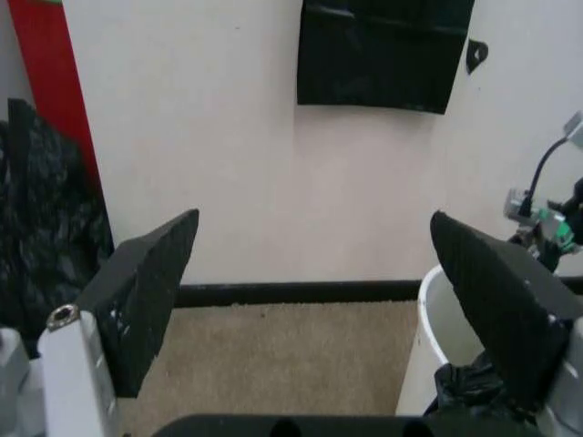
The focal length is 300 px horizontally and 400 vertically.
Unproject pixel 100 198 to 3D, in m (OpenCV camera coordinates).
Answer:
(-0.428, -0.034, 0.658)

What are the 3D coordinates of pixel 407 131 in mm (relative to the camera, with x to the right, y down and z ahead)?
(252, -142, 640)

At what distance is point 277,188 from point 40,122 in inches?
18.99

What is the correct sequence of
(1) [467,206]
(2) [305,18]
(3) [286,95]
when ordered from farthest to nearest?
(1) [467,206], (3) [286,95], (2) [305,18]

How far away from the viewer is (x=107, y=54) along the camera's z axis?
0.50m

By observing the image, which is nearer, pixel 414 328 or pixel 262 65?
pixel 262 65

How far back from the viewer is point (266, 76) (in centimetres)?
55.3

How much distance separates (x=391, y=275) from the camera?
2.666 feet

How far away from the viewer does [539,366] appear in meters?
0.07

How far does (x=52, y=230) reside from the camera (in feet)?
1.85

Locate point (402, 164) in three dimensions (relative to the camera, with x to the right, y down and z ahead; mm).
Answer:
(253, -94, 673)

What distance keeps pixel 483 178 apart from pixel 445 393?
1.742ft

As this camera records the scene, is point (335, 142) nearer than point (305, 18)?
No

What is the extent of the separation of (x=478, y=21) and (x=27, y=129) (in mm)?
873

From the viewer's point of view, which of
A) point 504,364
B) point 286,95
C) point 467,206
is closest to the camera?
point 504,364

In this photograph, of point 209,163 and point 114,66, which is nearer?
point 114,66

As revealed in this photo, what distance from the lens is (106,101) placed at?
21.09 inches

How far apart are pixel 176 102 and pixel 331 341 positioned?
534 millimetres

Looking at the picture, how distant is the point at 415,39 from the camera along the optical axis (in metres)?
0.54

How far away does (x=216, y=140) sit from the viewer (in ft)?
1.95

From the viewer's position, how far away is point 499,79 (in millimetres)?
617

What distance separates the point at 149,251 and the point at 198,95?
0.51m

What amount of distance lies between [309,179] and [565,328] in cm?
59.5
